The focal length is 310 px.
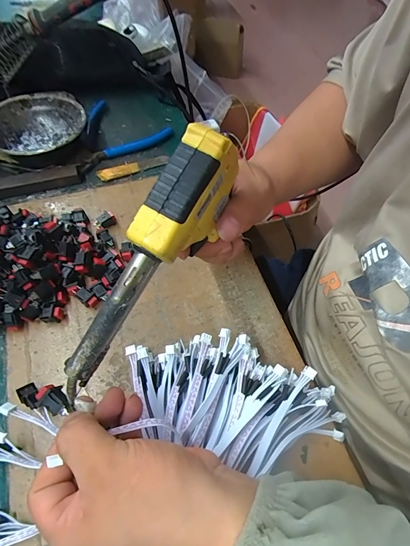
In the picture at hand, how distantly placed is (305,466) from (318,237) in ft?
2.34

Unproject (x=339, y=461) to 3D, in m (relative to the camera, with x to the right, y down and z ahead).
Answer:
(0.111, 0.155, 0.232)

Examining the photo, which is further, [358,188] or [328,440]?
[358,188]

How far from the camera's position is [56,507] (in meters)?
0.16

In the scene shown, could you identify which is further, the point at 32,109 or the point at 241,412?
the point at 32,109

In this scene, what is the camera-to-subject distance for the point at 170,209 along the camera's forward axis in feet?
0.61

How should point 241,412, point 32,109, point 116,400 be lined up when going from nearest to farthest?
point 116,400
point 241,412
point 32,109

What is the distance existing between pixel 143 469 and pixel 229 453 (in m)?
0.09

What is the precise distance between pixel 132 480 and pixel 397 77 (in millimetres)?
353

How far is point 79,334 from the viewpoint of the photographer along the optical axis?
308 millimetres

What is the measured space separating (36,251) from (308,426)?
29.5cm

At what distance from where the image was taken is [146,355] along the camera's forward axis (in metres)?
0.27

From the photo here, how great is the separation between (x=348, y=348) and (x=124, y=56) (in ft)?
1.82

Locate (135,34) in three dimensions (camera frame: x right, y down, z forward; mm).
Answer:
(-116, -404, 602)

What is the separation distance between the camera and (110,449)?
16.3 centimetres

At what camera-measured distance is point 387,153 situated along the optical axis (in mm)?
253

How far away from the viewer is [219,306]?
321 millimetres

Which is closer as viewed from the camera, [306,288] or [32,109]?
[306,288]

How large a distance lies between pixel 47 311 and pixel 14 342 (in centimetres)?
4.1

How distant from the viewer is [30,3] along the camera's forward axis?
0.73 metres

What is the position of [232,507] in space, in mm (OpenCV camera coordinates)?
(14, 123, 149)

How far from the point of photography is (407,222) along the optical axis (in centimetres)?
22.1

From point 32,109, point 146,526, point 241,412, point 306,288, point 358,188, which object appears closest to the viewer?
point 146,526
